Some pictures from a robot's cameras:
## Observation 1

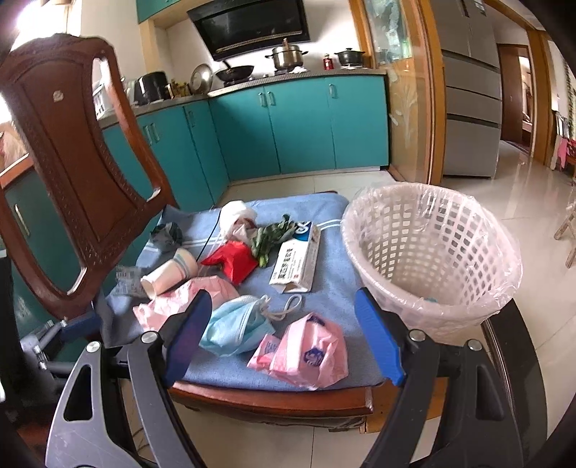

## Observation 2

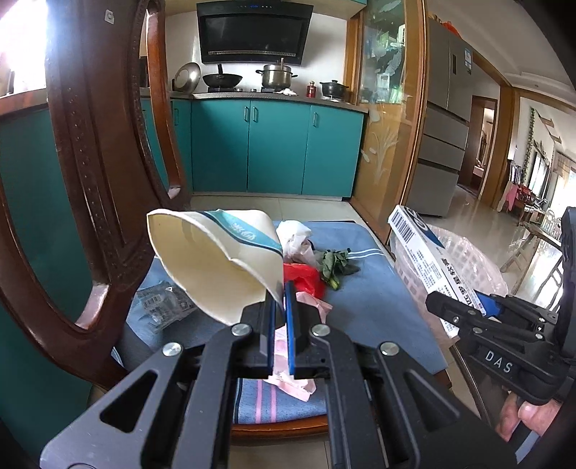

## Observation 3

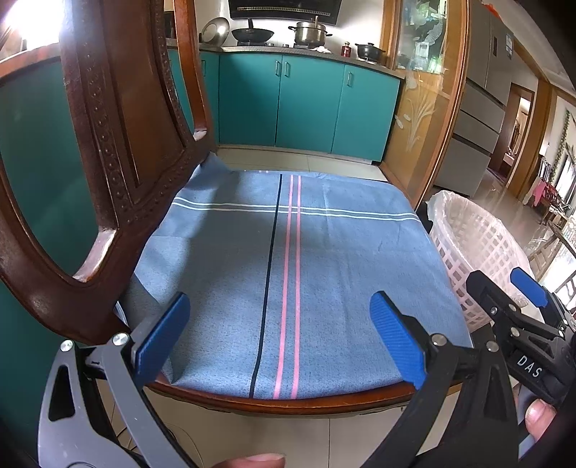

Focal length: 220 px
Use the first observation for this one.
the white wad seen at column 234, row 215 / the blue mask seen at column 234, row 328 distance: 20.3 cm
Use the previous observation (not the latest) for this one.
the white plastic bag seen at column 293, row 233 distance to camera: 34.7 cm
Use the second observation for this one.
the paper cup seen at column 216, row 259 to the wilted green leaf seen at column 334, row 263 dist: 23.4 cm
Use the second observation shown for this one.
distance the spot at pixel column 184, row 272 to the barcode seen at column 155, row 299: 12.3 cm
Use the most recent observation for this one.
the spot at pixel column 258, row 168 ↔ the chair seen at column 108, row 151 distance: 127.5 cm
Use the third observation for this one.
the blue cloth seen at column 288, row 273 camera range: 25.7 cm
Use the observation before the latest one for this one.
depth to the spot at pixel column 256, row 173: 158.3 cm
